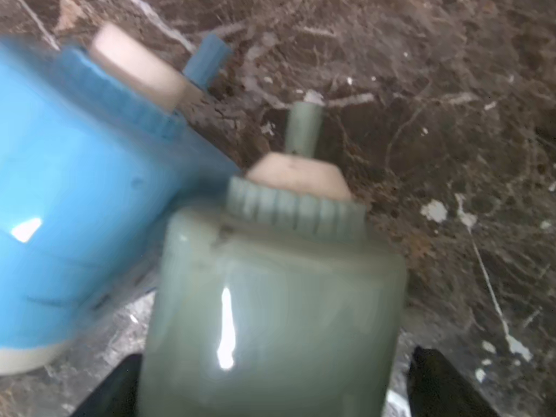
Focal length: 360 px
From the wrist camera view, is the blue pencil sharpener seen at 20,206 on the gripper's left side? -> yes
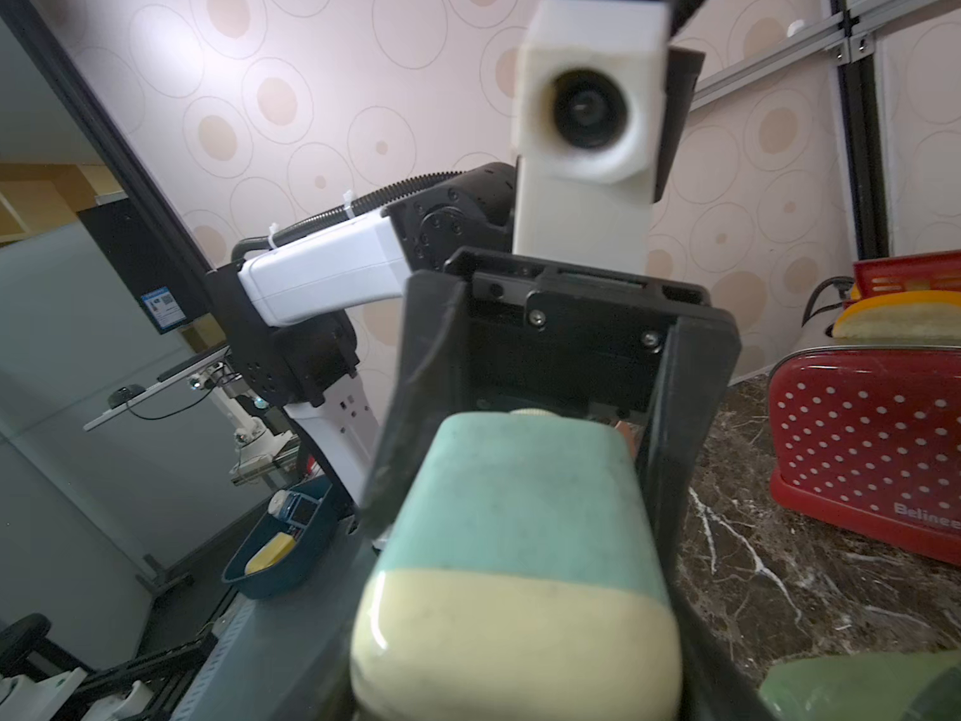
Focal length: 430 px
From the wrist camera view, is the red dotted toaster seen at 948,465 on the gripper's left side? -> no
